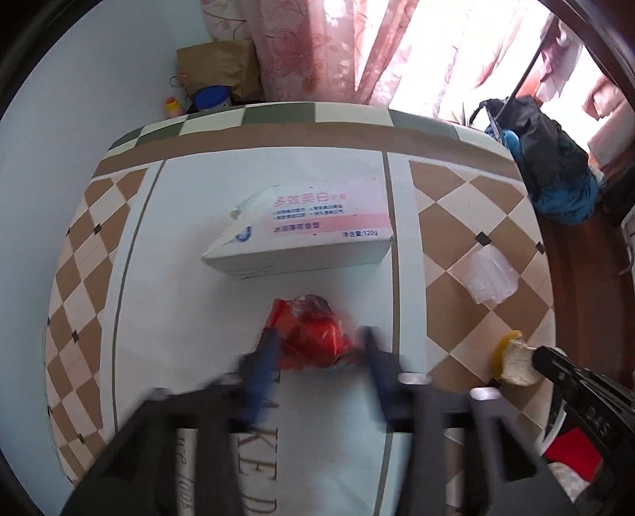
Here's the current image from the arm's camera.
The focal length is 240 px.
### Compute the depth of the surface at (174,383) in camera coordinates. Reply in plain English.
Looks like 0.141 m.

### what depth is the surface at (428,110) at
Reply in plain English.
Its depth is about 0.697 m.

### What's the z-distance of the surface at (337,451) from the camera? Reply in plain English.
Close to 0.127 m.

